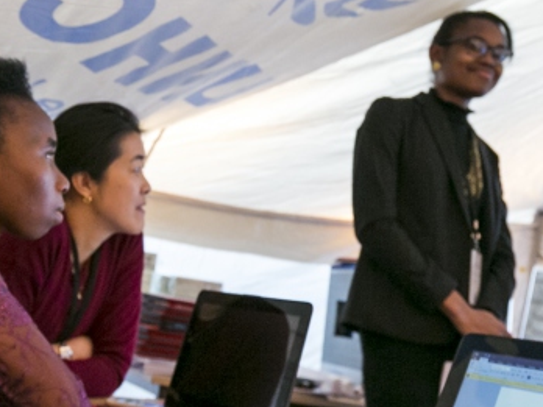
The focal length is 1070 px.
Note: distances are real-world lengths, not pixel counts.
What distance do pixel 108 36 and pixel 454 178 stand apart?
1066 millimetres

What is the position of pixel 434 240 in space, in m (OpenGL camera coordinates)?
(0.41, -0.09, -2.78)

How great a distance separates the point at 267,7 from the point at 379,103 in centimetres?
55

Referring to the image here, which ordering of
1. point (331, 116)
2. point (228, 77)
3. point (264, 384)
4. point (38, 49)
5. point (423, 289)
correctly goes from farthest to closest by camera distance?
point (331, 116) > point (228, 77) > point (38, 49) > point (423, 289) > point (264, 384)

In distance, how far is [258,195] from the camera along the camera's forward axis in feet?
16.9

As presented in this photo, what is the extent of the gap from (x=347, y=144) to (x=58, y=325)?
272 cm

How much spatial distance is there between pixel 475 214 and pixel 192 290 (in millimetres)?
1464

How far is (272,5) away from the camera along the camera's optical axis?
10.6 ft

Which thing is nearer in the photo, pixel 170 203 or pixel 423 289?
pixel 423 289

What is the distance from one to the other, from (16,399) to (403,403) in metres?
1.19

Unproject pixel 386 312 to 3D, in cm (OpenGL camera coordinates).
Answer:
(27, -26, -261)

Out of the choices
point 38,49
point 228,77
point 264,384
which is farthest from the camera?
point 228,77

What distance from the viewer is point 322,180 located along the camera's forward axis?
5.14 meters

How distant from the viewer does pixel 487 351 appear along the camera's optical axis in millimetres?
1608

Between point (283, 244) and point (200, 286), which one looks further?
point (283, 244)

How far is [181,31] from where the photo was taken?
126 inches

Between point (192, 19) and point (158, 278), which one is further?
point (158, 278)

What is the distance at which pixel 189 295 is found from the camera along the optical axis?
4.03m

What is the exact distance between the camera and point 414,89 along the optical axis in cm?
466

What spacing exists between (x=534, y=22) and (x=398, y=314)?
226cm

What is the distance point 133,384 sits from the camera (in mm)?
4633

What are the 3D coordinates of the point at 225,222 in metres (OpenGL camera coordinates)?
(-0.22, -0.09, -5.14)

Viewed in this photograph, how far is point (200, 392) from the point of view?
7.40ft
